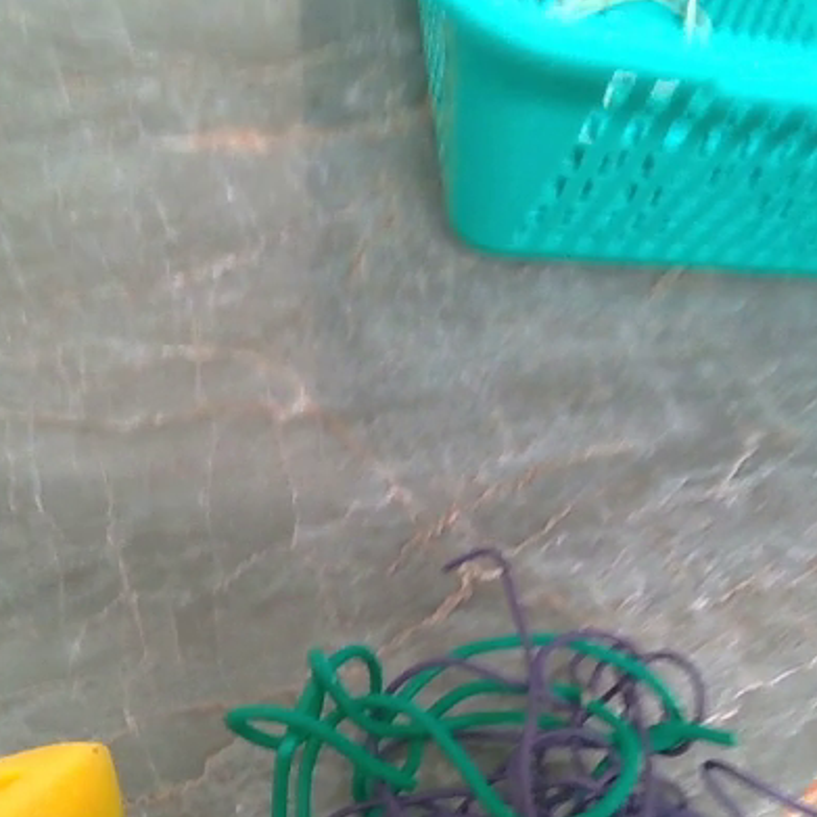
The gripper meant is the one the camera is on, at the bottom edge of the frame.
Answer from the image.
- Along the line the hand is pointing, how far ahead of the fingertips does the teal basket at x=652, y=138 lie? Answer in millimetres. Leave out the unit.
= 148
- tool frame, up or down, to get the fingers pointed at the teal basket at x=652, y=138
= up
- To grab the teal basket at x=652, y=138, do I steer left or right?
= right
